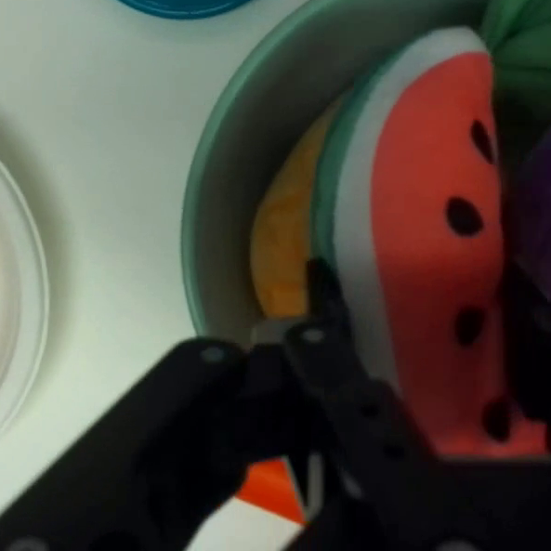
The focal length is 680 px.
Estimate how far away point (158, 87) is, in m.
0.276
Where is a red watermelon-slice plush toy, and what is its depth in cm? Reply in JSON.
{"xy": [405, 190], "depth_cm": 14.6}
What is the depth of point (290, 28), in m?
0.197
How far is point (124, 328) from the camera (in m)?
0.286
